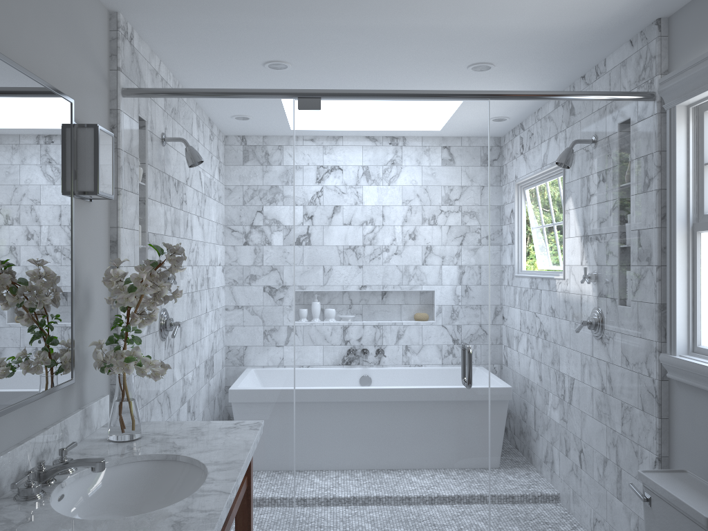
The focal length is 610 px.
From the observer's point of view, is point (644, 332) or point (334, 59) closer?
point (334, 59)

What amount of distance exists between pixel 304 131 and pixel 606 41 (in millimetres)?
5126

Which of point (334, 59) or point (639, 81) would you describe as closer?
point (639, 81)

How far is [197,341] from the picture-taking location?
5.93 m

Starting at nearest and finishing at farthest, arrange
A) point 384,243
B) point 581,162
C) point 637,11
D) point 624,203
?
point 637,11 → point 624,203 → point 581,162 → point 384,243

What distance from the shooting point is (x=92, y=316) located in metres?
2.34

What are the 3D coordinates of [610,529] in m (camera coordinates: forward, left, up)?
(4.84, -2.03, -2.09)

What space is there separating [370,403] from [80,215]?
12.5 feet

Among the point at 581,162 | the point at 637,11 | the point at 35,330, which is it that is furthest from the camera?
the point at 581,162

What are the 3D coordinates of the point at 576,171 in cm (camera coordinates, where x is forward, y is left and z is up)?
(640, -232, 99)

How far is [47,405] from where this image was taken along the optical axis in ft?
6.47

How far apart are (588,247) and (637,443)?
1.89 m

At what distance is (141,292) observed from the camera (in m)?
2.09

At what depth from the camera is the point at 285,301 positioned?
6.79 meters

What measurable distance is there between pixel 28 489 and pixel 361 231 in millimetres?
5639

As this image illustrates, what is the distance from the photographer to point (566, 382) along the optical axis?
5.50 meters

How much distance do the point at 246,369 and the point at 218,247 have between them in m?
1.43

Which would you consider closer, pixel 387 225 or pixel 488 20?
pixel 488 20

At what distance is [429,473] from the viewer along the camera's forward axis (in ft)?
17.7

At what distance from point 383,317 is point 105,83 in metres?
4.65

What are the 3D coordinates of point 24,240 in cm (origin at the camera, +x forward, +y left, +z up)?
(178, 95, 7)

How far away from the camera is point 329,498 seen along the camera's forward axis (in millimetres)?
4976

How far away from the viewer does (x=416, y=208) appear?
727cm
